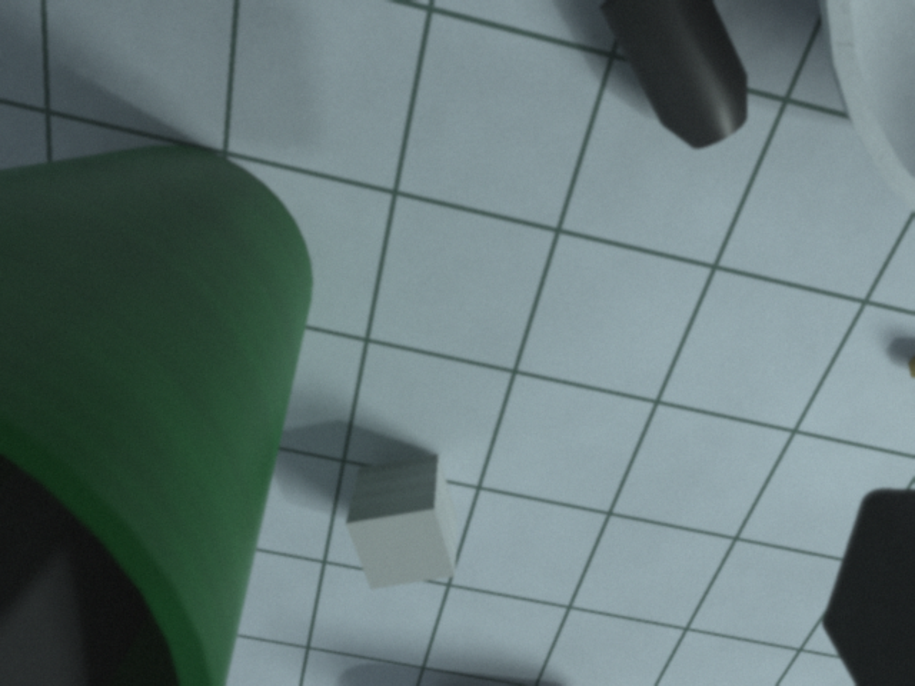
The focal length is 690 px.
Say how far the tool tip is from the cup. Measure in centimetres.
4.5 centimetres.
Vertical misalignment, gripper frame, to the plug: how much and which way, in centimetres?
Up: 5.3 centimetres.
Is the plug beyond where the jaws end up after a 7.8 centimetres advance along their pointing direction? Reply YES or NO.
NO.
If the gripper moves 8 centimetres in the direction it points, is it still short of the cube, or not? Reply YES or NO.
NO.
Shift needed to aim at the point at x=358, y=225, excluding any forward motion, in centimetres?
Left: 2.8 centimetres; up: 2.1 centimetres.
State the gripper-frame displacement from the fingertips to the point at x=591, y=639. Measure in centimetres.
Right: 3.3 centimetres; down: 10.5 centimetres; forward: 8.0 centimetres.
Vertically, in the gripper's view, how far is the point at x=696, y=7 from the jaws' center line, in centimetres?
Up: 6.2 centimetres.
